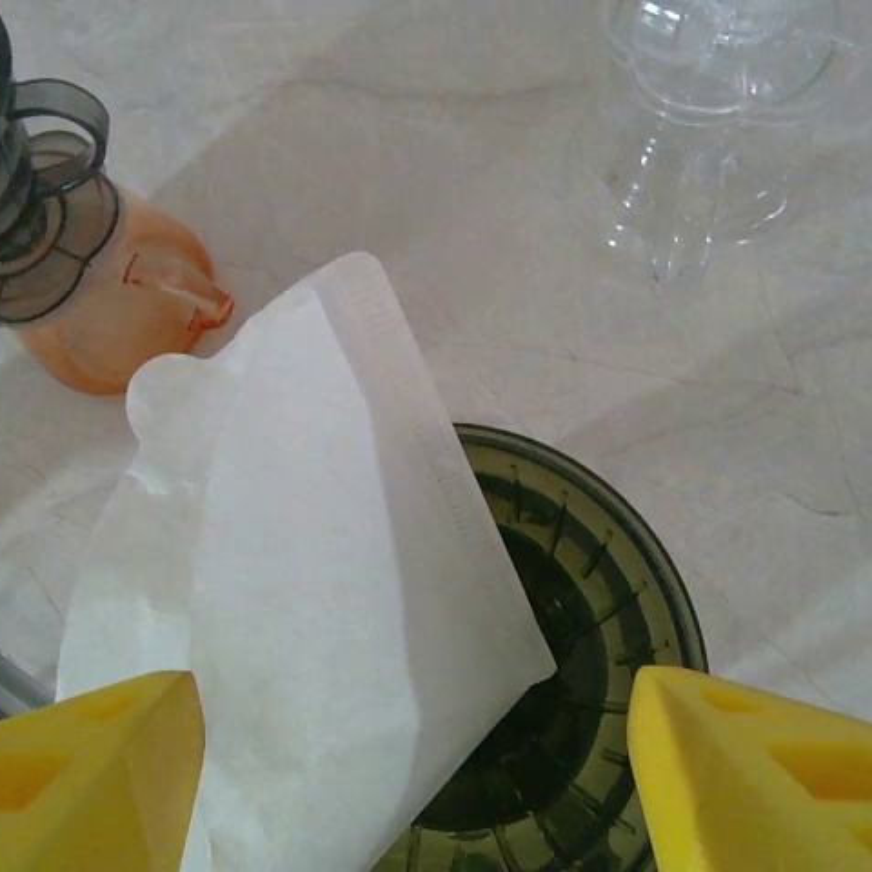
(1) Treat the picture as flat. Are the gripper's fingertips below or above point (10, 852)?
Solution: Above.
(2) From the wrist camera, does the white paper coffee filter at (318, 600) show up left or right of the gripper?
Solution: Left.
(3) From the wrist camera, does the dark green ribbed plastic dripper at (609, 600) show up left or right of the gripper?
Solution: Right.
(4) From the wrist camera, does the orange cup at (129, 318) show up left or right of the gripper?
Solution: Left.
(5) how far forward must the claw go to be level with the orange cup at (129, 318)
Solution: Roughly 0.243 meters.
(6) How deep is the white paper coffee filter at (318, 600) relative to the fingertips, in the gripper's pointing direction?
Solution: Roughly 0.035 meters.
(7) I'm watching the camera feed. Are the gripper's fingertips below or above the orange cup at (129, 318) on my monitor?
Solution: Below.
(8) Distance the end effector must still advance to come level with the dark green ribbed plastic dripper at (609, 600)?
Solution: Roughly 0.057 meters.
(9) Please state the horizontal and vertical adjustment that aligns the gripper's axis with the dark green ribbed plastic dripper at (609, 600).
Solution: 0.044 meters right, then 0.029 meters down.
